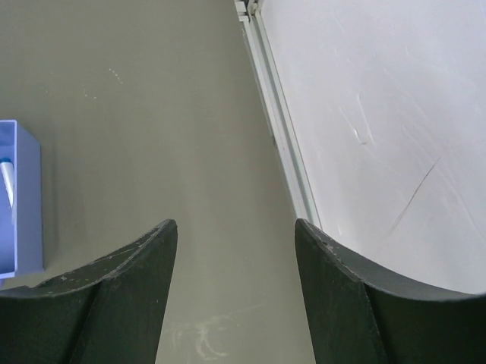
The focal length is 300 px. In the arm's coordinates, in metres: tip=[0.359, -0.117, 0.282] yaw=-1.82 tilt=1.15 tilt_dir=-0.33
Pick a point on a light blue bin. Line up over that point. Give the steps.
Light blue bin: at (20, 221)
Going straight down, the gripper lands at: (201, 251)
Offset right in the picture: about -0.195 m
Offset up in the picture: about 0.025 m
Picture right, in the arm's axes = (cos(yaw), sin(yaw)) = (cos(-1.82), sin(-1.82)) = (-0.247, -0.969)
Picture up, in the arm's axes = (-sin(yaw), cos(yaw)) = (0.969, -0.247)
Move = offset right * picture right + offset up * picture up = -0.195 * (-0.247, -0.969) + 0.025 * (0.969, -0.247) = (0.072, 0.183) m
New position = tip + move = (0.359, -0.117) + (0.072, 0.183) = (0.431, 0.066) m
Length of the move = sqrt(0.072^2 + 0.183^2) = 0.197 m
Lined up before moving (within 0.02 m)? 0.197 >= 0.02, so no
